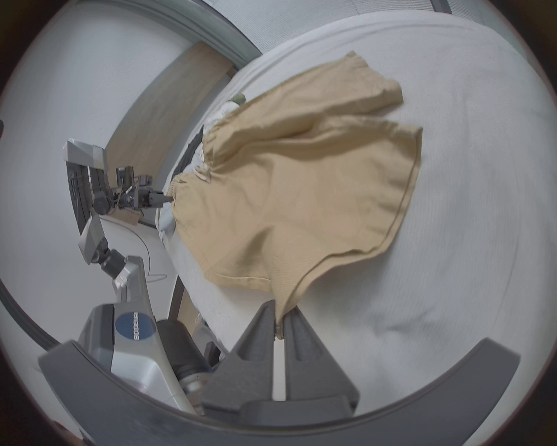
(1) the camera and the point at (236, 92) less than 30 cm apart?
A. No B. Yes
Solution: A
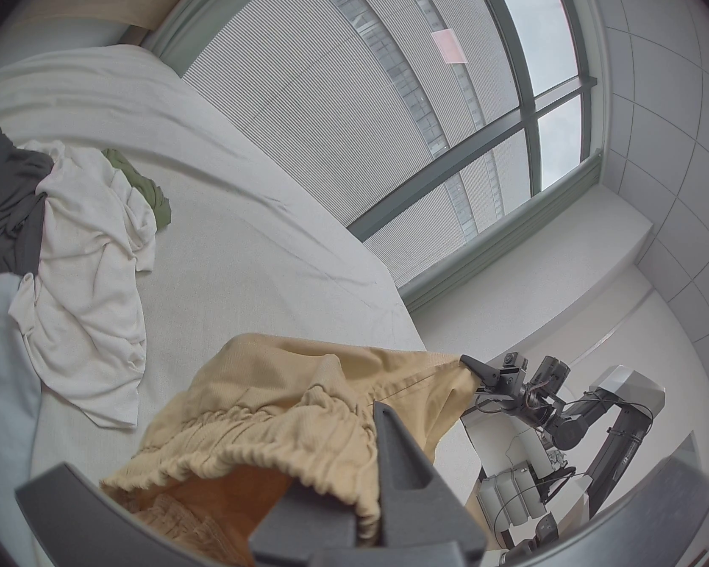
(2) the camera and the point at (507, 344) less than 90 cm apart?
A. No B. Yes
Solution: A
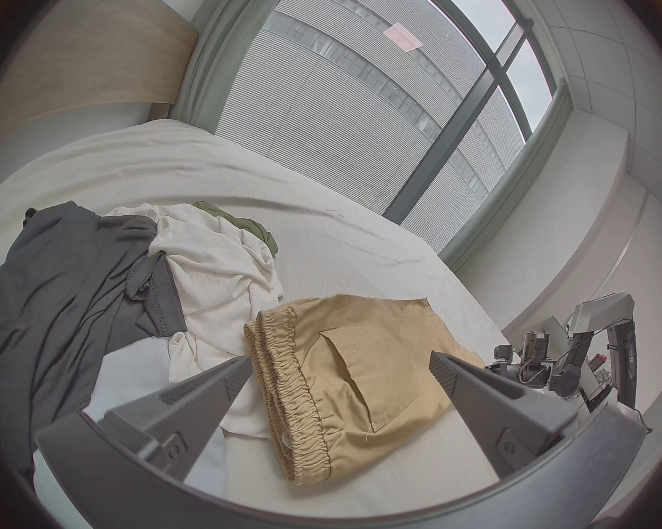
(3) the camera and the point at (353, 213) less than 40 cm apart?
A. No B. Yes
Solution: A
